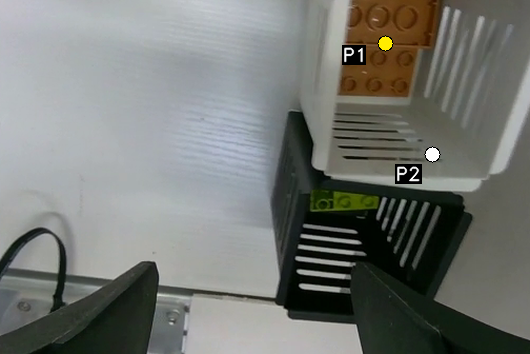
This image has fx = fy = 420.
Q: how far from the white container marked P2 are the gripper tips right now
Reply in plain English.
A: Distance from the fingertips to the white container marked P2: 118 millimeters.
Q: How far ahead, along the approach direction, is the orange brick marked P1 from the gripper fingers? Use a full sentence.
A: The forward distance from the fingertips along the gripper's axis to the orange brick marked P1 is 150 millimeters.
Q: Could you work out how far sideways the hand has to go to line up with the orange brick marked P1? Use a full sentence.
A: The left/right displacement of the orange brick marked P1 relative to the tool tip is 77 millimeters to the right.
